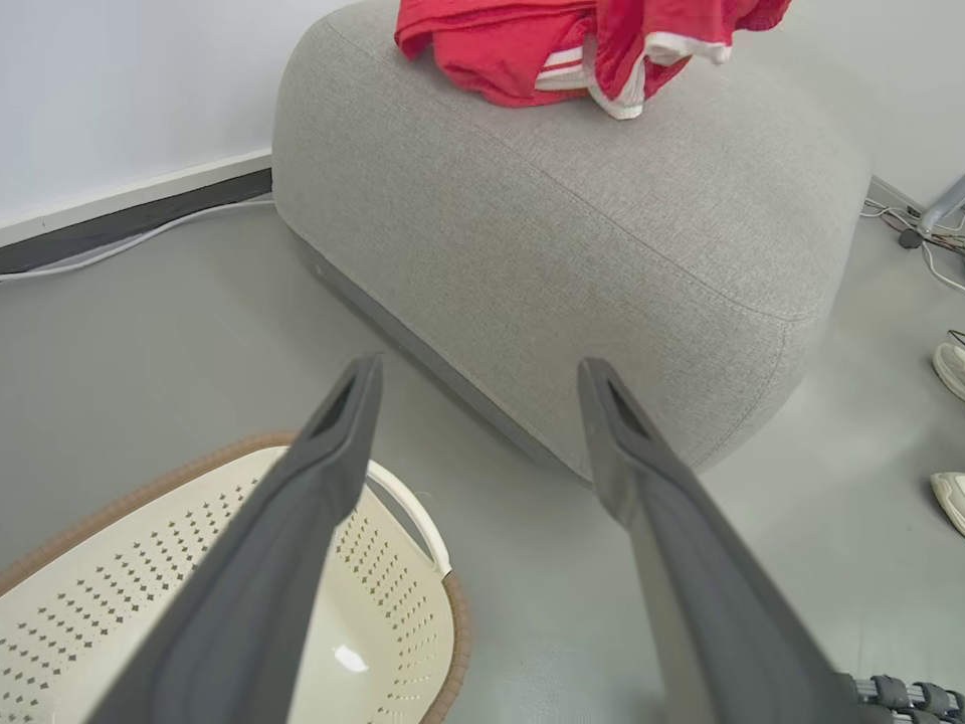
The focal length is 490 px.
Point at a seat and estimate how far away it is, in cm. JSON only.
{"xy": [584, 241], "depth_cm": 33.5}
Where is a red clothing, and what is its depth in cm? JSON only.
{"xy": [563, 45], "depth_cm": 34.2}
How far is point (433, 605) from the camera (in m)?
0.320
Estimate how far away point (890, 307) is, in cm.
94.1
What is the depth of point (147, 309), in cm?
50.7
